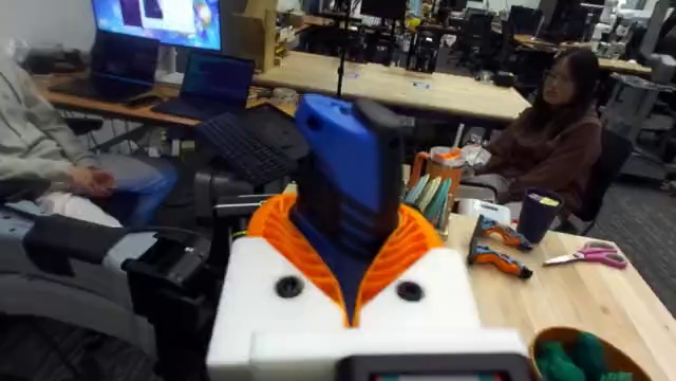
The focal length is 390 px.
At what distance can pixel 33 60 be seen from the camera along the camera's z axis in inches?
82.33

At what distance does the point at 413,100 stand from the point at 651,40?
3.094m

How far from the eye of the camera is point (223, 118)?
1.308 metres

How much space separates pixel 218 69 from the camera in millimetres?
1874

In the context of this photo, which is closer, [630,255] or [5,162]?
[5,162]

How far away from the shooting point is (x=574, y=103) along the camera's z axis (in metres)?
1.519

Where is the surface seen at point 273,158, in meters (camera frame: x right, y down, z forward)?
(-0.194, -0.075, 1.080)

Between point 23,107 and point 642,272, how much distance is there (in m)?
2.924

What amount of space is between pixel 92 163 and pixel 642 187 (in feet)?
12.354

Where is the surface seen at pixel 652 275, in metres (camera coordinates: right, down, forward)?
(1.639, 0.479, 2.039)

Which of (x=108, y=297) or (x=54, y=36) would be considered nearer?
(x=108, y=297)

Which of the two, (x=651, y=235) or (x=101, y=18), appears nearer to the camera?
(x=101, y=18)

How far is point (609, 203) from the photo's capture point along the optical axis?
2752mm

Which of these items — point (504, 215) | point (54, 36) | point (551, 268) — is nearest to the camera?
point (551, 268)

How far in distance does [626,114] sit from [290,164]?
3.399 m

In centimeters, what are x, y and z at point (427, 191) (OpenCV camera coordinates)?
(16.8, 1.2, 76.7)

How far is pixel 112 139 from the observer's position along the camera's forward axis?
2.479 meters

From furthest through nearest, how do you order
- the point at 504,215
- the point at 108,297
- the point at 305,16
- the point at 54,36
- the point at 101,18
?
the point at 305,16, the point at 54,36, the point at 101,18, the point at 504,215, the point at 108,297

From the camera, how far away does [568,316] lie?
2.150 ft

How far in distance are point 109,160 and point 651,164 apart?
4.042 metres

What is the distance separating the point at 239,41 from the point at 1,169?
1.313 m

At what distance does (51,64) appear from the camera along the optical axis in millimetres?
2129

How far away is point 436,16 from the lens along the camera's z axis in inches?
186.50
